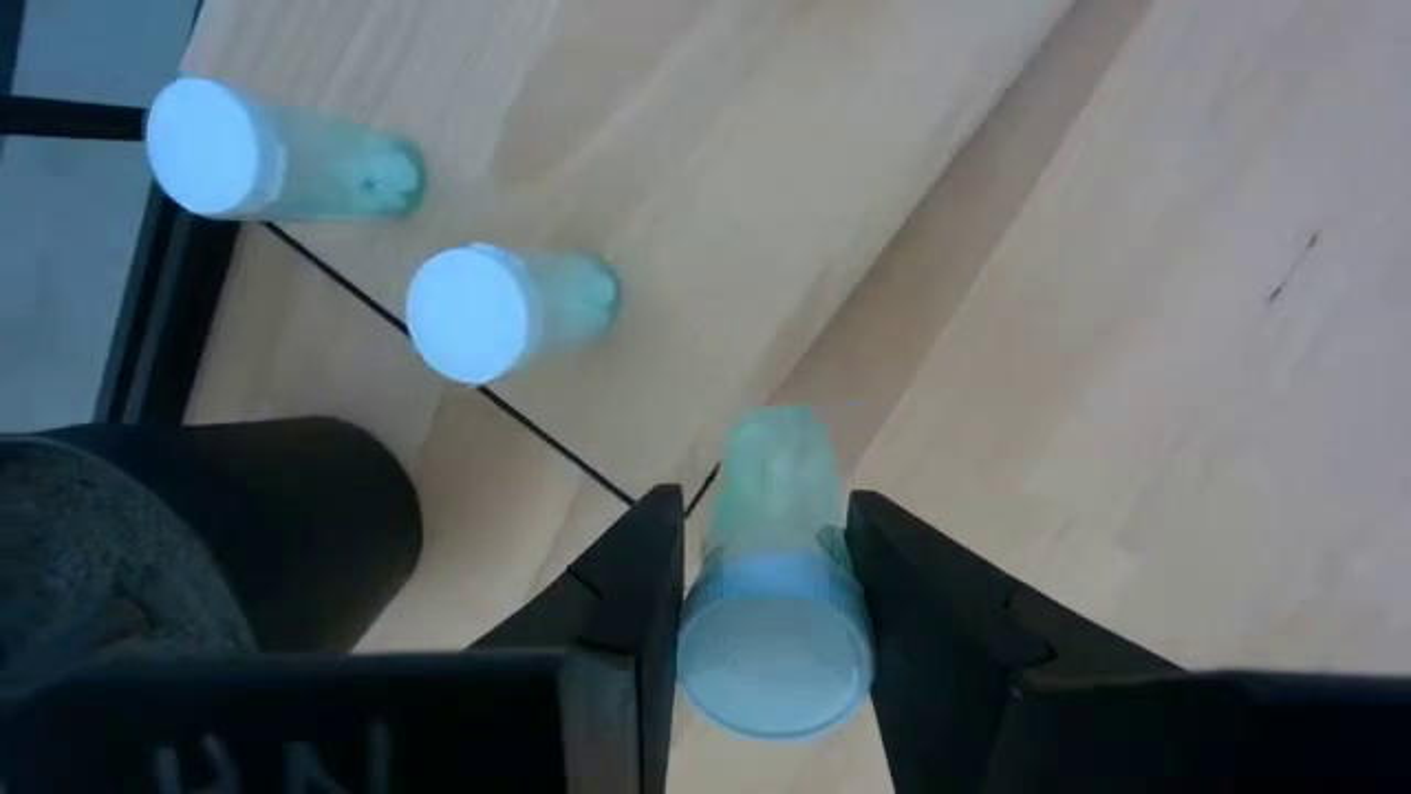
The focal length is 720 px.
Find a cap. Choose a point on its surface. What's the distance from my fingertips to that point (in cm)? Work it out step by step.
Where the fingertips would meet: pixel (778, 528), depth ≈ 11.0 cm
Cap: pixel (212, 140), depth ≈ 13.9 cm
Forward = object depth - fingertip depth = 13.9 - 11.0 = 2.9 cm
Right of the fingertips ≈ -10.8 cm
Down from the fingertips ≈ -7.1 cm
Distance = √(forward² + right² + down²) = √(2.9² + (-10.8)² + (-7.1)²) = 13.2 cm
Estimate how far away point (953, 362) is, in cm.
22.5
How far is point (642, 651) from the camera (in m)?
0.061
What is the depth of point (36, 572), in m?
0.207
